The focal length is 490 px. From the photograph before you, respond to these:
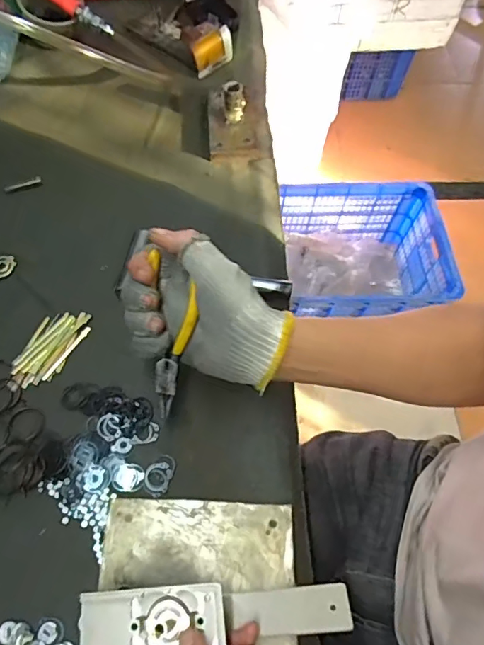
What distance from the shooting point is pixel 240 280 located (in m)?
0.38

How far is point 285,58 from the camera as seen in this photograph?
1468 mm

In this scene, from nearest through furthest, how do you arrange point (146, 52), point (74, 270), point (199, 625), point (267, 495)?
1. point (199, 625)
2. point (267, 495)
3. point (74, 270)
4. point (146, 52)

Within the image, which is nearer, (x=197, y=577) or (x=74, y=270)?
(x=197, y=577)

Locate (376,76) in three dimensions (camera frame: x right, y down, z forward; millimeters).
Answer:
(472, -876, 1768)

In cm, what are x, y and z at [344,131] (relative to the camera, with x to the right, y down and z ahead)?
(37.0, -69.6, 180.5)

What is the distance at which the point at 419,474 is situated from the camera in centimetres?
53.8

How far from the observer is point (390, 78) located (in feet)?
5.89

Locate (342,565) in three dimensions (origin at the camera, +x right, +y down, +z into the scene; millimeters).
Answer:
(101, 247, 516)

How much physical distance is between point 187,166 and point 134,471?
374 mm

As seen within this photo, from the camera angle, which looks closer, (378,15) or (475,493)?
(475,493)

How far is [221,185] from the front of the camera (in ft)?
1.95

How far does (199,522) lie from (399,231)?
1191mm

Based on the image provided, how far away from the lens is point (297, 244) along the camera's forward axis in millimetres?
1393

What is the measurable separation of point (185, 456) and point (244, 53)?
1.907ft

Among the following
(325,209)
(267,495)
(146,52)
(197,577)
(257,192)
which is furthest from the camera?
(325,209)

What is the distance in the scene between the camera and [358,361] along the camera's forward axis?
1.384ft

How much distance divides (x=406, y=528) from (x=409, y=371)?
0.18m

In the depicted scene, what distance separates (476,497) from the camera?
0.46 m

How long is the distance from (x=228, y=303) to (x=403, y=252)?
3.771 feet

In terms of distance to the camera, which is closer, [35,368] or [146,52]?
[35,368]

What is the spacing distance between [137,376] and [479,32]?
223.4 cm

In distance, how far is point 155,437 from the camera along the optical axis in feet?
1.46
